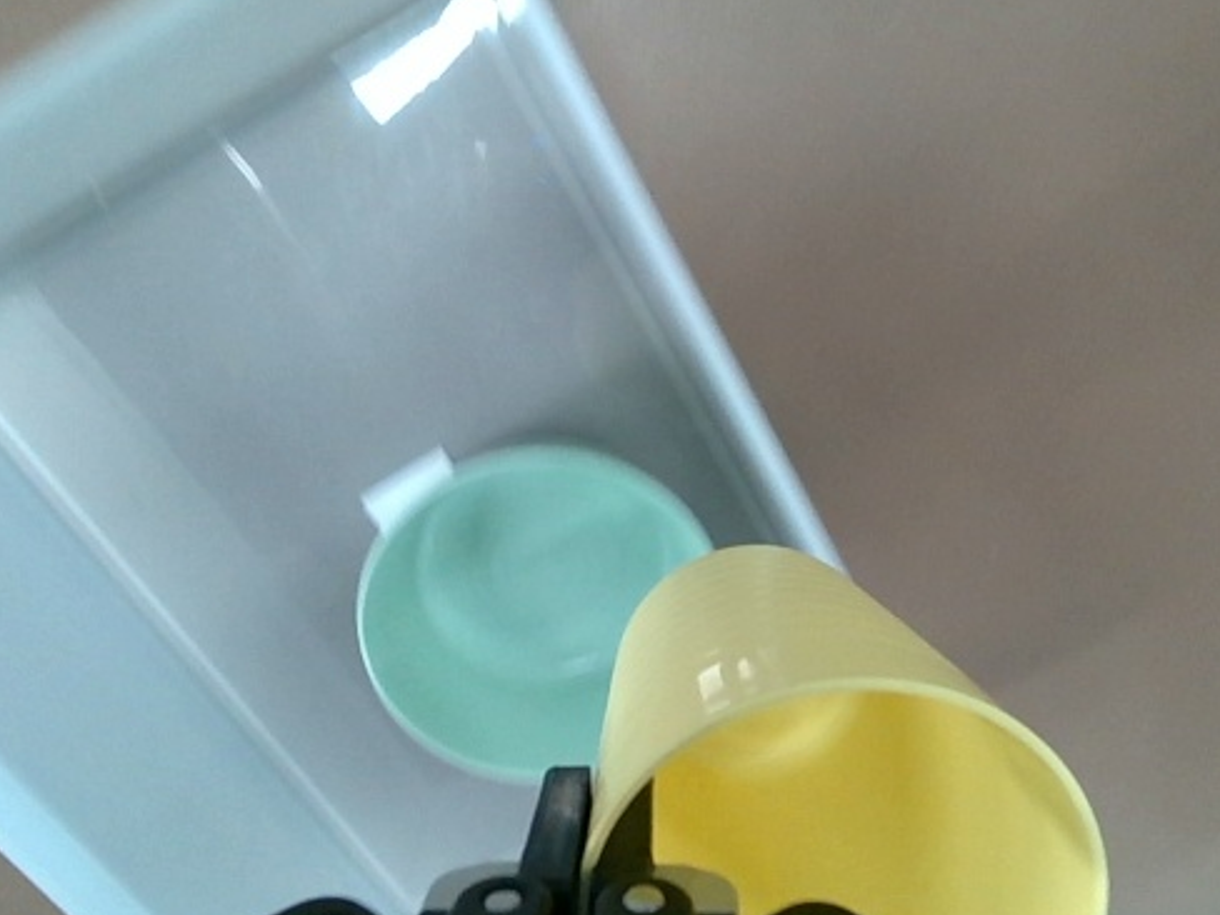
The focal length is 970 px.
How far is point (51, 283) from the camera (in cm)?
31.4
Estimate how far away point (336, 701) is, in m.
0.37
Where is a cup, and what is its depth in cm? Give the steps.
Location: (496, 596)
Edges: (432, 748), (591, 454)
Apparent size = √((591 - 432)² + (748 - 454)²) = 334 px
Physical size ≈ 12.2 cm
Distance = focal length · physical size / apparent size = 970 · 12.2 / 334 = 35.4 cm
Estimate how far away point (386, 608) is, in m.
0.35
